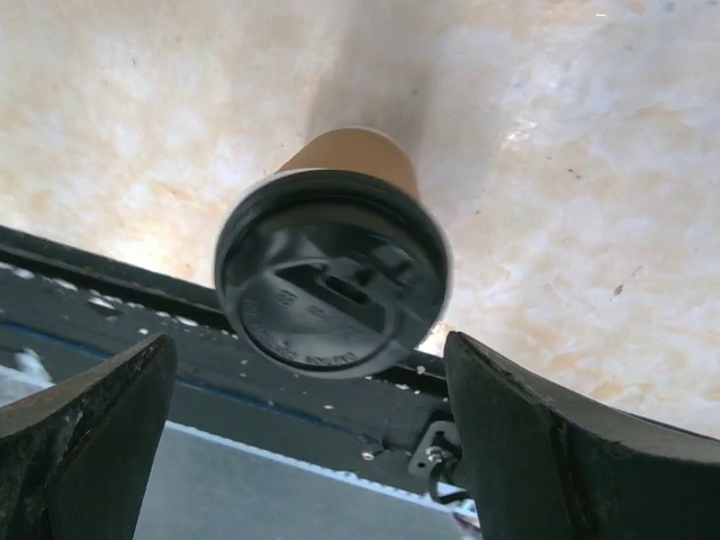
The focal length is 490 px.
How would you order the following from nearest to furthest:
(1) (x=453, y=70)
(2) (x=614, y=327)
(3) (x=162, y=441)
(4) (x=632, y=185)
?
(1) (x=453, y=70) → (4) (x=632, y=185) → (2) (x=614, y=327) → (3) (x=162, y=441)

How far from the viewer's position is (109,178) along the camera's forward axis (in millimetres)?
282

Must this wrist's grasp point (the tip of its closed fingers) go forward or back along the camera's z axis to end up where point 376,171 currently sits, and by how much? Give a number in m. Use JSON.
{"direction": "forward", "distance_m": 0.035}

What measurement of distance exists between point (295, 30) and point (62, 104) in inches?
5.55

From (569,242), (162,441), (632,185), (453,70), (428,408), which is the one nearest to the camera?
(453,70)

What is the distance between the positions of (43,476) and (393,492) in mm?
379

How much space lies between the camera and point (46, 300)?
34.5 cm

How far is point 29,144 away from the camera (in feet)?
0.90

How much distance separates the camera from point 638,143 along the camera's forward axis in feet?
0.77

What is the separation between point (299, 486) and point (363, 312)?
0.31 meters

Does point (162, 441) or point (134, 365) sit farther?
point (162, 441)

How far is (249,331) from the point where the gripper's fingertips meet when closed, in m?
0.04

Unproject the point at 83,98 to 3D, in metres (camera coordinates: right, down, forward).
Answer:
(-0.152, -0.095, 0.255)

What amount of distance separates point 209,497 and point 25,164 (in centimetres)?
33.8

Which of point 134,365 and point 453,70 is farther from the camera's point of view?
point 453,70

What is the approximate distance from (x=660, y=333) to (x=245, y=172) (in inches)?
10.10

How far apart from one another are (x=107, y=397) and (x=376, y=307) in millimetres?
95

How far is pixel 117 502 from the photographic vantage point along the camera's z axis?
10.0 cm

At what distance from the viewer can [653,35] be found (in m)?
0.21

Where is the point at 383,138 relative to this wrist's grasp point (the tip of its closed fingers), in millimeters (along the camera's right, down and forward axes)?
(26, -86, 95)

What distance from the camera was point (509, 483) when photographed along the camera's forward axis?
0.10 meters

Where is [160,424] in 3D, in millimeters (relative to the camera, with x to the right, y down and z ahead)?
(-55, 43, 130)

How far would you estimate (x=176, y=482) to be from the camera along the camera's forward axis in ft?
1.47

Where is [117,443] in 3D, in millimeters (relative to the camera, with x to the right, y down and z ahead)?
(-52, 37, 100)

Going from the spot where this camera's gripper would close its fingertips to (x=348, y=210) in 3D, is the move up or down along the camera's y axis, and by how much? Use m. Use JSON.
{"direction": "up", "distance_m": 0.041}

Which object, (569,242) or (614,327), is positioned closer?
(569,242)

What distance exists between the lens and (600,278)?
27.8 cm
